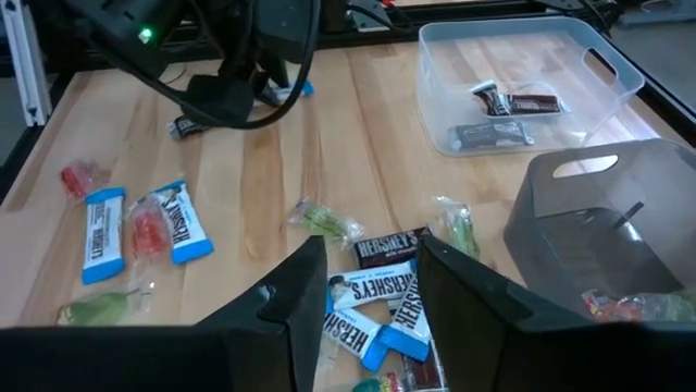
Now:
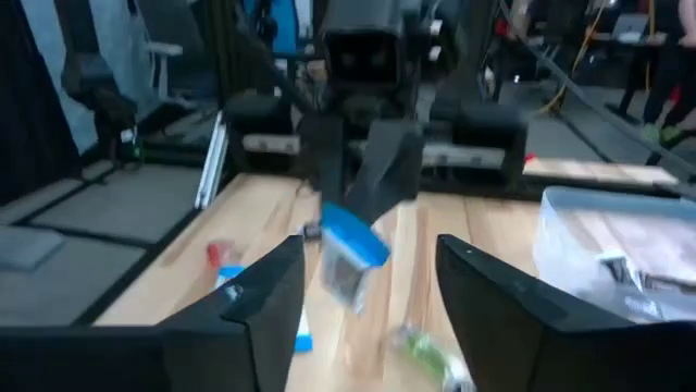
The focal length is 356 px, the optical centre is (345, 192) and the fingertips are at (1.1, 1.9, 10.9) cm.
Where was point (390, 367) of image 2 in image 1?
[293, 245]
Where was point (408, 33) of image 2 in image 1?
out of view
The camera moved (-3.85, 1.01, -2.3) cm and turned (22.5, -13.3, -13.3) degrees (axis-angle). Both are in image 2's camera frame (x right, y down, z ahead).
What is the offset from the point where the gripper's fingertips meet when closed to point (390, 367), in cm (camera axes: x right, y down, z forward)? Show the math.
In image 1: (293, 245)
Lens distortion: small
Without the rotation = (293, 245) rotated by (-22.5, 13.3, 13.3) degrees = (345, 397)
Disparity in x = 345 - 390 = -45 px
Pixels from centre = 345 - 345 = 0 px
Depth = (focal length * move right - pixels from centre * move ahead) / disparity = (356 * (-3.85) - 0 * (-2.3)) / (-45) = (-1370.6 - 0) / (-45) = -1370.6 / (-45) = 30.5 cm
Right of the camera = (x - centre x) * depth / focal length = (390 - 345) * 30.5 / 356 = 3.9 cm
Down from the camera = (y - centre y) * depth / focal length = (367 - 192) * 30.5 / 356 = 15.0 cm
Offset = (right, down, depth) - fingertips = (3.9, 15.0, 30.5) - (1.1, 1.9, 10.9) = (2.8, 13.1, 19.6) cm
Between the fingers? no
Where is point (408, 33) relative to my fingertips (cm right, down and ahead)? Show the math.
In image 1: out of view, so can't triangulate
Estimated depth ~ 19.4 cm
Right of the camera = (x - centre x) * depth / focal length = (408 - 345) * 19.4 / 356 = 3.4 cm
Down from the camera = (y - centre y) * depth / focal length = (33 - 192) * 19.4 / 356 = -8.7 cm
Offset = (right, down, depth) - fingertips = (3.4, -8.7, 19.4) - (1.1, 1.9, 10.9) = (2.3, -10.6, 8.5) cm
Between the fingers? no
